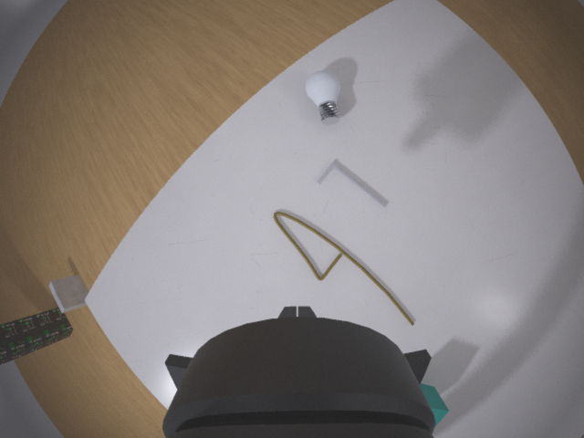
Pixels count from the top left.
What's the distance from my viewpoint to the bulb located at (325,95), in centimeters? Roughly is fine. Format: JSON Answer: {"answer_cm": 19}
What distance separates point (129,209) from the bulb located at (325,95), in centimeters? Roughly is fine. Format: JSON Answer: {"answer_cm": 112}
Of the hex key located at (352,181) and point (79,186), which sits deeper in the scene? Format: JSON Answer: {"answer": "point (79,186)"}
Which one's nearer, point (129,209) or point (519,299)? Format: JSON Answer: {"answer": "point (519,299)"}
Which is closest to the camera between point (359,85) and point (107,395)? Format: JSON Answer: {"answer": "point (359,85)"}
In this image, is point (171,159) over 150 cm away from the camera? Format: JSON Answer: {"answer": false}
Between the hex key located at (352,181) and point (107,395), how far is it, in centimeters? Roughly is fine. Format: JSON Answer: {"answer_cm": 203}
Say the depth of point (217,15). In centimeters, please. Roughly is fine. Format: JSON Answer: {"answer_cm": 94}
